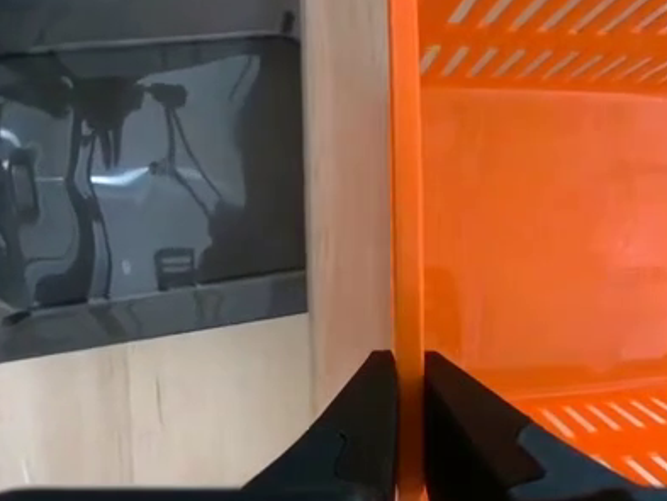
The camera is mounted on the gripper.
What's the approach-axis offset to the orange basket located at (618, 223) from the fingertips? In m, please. The fingertips would draw even with the orange basket located at (618, 223) after a forward move of 0.117 meters.
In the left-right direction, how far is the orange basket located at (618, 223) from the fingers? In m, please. The side offset from the fingertips to the orange basket located at (618, 223) works out to 0.093 meters right.
